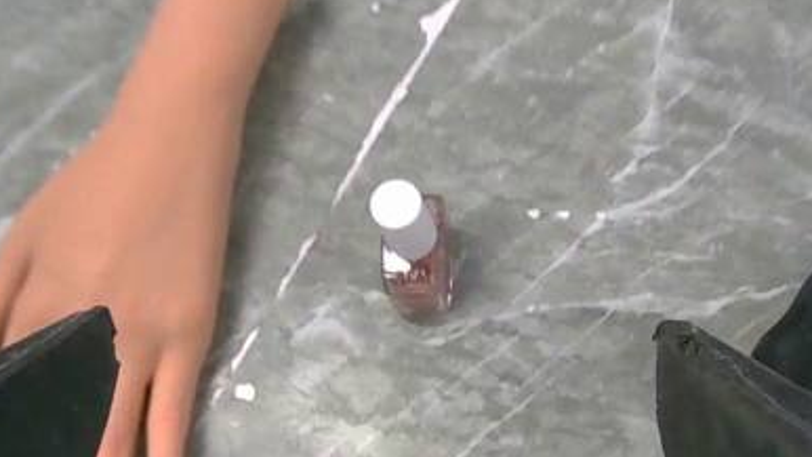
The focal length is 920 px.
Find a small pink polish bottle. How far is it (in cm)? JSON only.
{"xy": [407, 209], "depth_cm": 26.8}
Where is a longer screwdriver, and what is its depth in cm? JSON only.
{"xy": [808, 342], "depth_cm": 27.9}
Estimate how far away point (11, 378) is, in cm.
11.4
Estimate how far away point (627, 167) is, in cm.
33.6
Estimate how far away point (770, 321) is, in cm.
31.0
